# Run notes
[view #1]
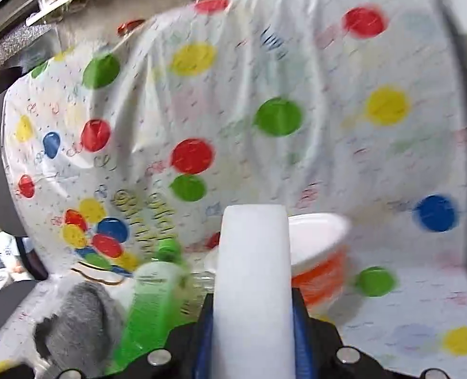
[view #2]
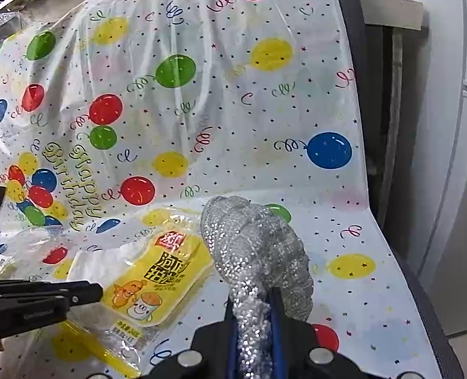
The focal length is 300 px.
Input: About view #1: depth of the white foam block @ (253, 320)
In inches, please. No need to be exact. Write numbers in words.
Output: Four inches.
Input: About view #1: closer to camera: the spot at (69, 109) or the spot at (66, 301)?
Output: The spot at (66, 301).
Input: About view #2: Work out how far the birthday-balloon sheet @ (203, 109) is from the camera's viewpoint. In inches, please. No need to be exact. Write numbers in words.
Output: Fourteen inches.
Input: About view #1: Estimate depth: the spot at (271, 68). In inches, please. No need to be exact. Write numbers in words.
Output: Twelve inches.
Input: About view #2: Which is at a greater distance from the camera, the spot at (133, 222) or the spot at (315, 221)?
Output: The spot at (133, 222).
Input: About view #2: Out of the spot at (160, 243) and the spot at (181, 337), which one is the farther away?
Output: The spot at (160, 243).
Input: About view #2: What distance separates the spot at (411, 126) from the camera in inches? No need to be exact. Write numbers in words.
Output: Nineteen inches.
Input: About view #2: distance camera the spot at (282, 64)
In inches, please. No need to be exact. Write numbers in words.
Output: Thirteen inches.
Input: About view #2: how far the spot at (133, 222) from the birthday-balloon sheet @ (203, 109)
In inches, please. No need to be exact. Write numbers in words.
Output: Seven inches.
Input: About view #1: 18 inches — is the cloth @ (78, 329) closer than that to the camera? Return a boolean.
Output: True
